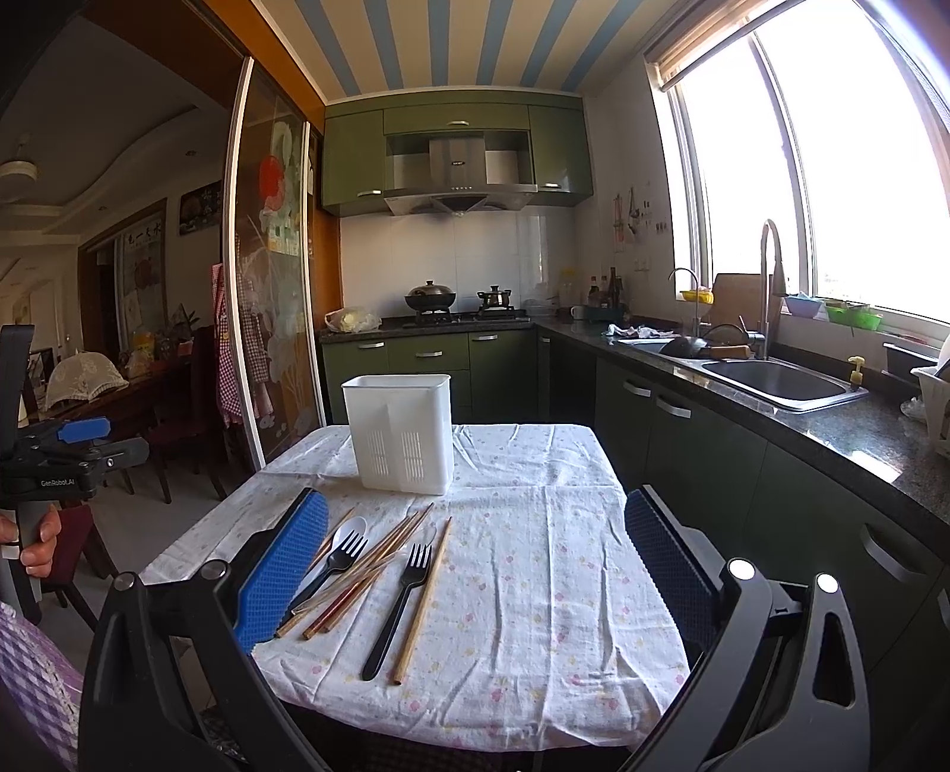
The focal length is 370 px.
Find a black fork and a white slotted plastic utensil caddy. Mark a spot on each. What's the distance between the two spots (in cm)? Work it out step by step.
Black fork: at (417, 569), depth ≈ 34.2 cm
White slotted plastic utensil caddy: at (401, 416), depth ≈ 46.2 cm
Difference across the image ≈ 15.5 cm
Depth difference = 46.2 − 34.2 = 12.0 cm
Total distance = √(difference across the image² + depth difference²) = √(15.5² + 12.0²) = 19.6 cm
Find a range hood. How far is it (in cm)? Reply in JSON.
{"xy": [456, 189], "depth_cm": 192.3}
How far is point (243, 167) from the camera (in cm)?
105.6
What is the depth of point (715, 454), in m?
0.59
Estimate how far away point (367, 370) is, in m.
2.08
